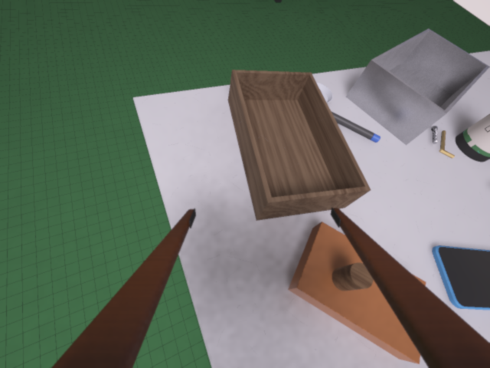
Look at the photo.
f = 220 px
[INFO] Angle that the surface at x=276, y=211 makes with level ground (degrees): 90°
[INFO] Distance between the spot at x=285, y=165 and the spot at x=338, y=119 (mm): 139 mm
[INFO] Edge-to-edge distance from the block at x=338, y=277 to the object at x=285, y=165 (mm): 19 mm
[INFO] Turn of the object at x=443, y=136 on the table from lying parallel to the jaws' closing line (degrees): 60°
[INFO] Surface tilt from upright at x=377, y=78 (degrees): 0°
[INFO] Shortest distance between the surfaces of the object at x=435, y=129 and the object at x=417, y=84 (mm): 9 mm
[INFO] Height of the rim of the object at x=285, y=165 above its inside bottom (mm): 47 mm
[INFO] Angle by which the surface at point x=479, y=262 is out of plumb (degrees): 90°
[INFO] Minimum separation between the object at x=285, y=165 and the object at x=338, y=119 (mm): 14 mm
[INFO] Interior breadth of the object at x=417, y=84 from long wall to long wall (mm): 124 mm
